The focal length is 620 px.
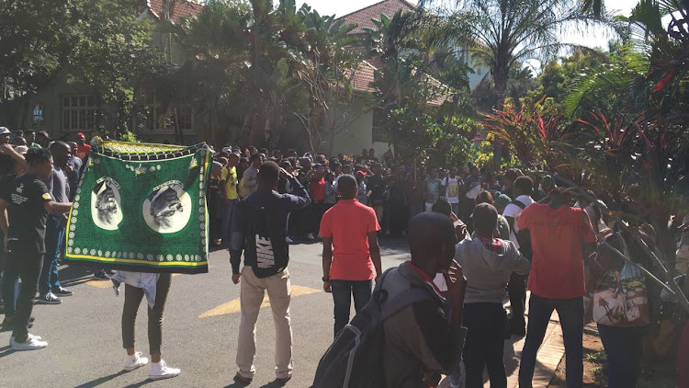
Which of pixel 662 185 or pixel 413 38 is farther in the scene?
pixel 413 38

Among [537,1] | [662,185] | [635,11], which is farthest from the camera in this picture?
[537,1]

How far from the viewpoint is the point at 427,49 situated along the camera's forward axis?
22344mm

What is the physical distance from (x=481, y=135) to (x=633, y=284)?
79.8 ft

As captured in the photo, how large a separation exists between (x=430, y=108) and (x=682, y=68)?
19.4 m

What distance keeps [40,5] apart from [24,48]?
1.53m

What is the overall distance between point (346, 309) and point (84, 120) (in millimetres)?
25017

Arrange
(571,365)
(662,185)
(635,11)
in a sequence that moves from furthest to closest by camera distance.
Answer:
(635,11) > (571,365) > (662,185)

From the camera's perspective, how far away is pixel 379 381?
2.45m

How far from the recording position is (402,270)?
259 cm

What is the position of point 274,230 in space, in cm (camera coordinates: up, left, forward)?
(-30, 59, 518)

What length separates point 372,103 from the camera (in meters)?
22.8

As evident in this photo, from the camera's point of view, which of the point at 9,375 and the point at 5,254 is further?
the point at 5,254

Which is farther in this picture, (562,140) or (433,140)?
(433,140)

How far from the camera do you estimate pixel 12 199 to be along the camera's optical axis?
235 inches

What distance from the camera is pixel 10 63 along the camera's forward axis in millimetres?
19297

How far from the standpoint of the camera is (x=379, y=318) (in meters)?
2.46

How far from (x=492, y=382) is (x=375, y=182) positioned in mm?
11107

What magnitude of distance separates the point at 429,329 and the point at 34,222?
15.9 ft

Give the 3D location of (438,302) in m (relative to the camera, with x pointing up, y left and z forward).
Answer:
(-0.44, -0.38, 2.52)

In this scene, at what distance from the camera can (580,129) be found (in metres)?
3.97

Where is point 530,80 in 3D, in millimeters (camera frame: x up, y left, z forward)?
(7968, -13065, 43406)

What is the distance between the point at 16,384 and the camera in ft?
16.4
